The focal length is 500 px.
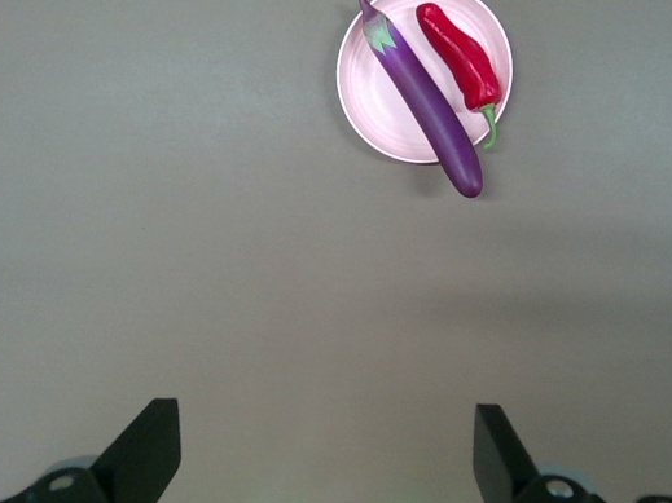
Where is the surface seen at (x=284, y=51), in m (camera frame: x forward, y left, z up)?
(0.593, 0.061, 0.238)

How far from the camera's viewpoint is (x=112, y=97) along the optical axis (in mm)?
620

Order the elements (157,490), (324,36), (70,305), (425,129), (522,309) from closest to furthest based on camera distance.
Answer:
(157,490)
(425,129)
(324,36)
(522,309)
(70,305)

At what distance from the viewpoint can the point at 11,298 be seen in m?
0.681

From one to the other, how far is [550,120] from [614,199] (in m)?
0.124

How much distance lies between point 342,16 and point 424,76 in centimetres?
13.1

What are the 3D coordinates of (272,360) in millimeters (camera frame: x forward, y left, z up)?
(665, 82, -142)

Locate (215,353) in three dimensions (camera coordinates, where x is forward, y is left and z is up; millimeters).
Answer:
(671, 158, -134)

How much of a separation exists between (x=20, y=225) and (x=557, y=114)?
2.252ft

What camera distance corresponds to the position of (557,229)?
60.2cm

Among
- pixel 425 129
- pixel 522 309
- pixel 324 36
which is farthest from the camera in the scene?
pixel 522 309

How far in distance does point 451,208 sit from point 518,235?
0.090 m

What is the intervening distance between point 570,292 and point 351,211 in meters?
0.292

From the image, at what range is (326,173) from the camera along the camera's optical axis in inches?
24.21

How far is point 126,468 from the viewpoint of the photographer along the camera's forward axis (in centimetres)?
12.1

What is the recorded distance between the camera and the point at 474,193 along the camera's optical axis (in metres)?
0.537

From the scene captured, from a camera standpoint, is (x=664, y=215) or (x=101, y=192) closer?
(x=664, y=215)

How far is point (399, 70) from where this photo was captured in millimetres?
537

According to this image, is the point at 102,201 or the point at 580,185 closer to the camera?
the point at 580,185

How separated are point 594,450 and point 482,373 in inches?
7.38

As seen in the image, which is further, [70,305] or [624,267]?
[70,305]

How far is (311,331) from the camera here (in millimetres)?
653

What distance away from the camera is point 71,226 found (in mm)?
655
